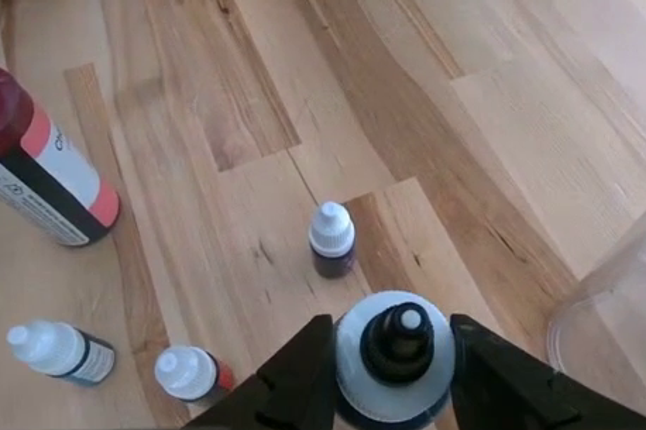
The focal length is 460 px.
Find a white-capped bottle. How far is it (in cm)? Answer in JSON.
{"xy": [59, 351], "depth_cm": 15.3}
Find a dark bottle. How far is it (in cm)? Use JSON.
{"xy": [333, 233], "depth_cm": 16.8}
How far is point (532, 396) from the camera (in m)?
0.066
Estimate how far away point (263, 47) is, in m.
0.255
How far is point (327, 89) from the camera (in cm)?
24.4
